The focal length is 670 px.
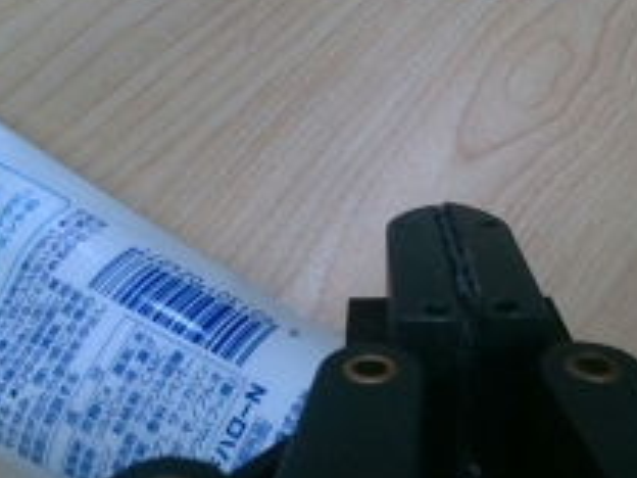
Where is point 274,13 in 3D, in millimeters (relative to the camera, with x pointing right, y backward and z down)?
(-11, -169, -57)

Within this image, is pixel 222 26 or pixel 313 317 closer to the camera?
pixel 313 317

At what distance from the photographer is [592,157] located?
154 millimetres

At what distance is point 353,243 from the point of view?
146mm

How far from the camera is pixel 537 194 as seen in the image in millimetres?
150

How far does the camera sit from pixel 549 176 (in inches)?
5.98

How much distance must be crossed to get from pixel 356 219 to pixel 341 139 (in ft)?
0.07

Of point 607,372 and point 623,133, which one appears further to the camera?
point 623,133

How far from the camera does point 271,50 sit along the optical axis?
0.16 m

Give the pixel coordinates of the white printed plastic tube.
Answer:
(10, 317)

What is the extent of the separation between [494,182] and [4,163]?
4.17 inches

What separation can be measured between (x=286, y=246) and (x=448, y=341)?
0.234ft

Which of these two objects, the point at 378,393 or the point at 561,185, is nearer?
the point at 378,393

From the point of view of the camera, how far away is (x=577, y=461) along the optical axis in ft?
0.20

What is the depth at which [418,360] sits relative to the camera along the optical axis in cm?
7.4

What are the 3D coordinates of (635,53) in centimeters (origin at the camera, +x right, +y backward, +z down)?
(8.2, -16.4, -4.8)

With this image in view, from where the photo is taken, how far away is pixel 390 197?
15.0 cm
